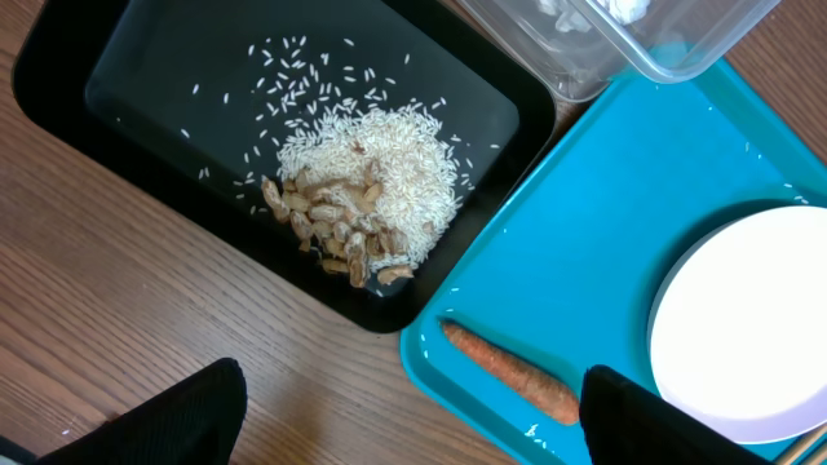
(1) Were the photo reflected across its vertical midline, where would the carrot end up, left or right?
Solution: left
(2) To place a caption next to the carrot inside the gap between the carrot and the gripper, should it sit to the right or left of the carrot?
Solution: left
